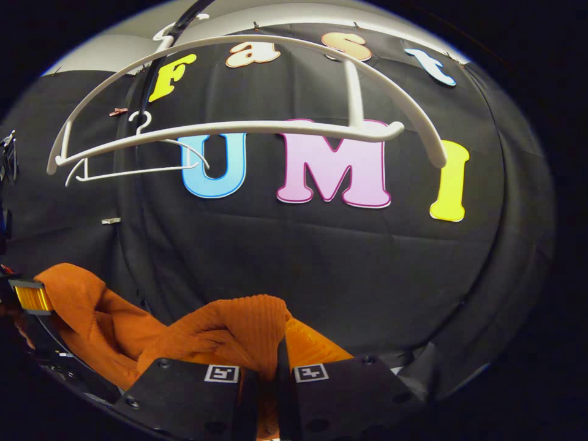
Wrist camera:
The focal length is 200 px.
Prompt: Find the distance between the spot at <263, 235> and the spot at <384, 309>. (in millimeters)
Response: The distance is about 573 mm.

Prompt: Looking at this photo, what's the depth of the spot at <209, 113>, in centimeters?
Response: That's 57.4 cm.

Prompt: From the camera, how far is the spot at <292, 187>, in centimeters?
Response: It's about 60.1 cm away.

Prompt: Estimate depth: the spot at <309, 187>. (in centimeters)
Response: That's 59.2 cm.

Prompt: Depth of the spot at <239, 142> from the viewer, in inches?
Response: 23.4 in from the camera.

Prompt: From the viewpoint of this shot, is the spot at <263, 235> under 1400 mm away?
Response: yes

